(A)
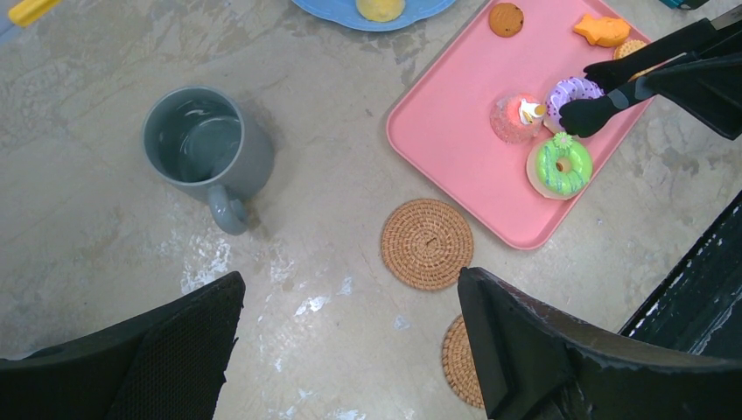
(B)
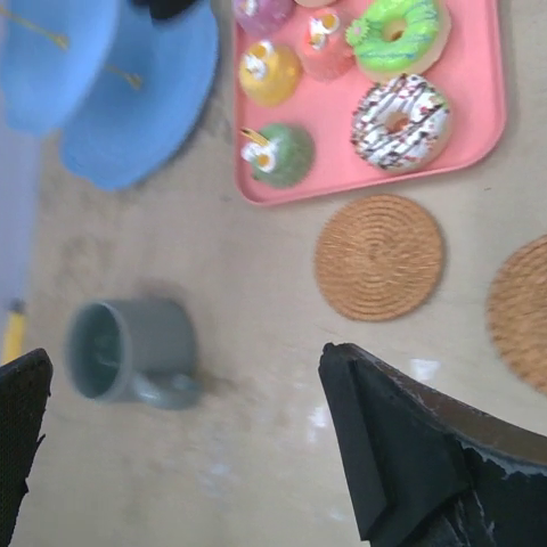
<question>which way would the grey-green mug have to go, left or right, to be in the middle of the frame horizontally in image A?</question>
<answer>right</answer>
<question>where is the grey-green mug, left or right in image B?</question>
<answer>left</answer>
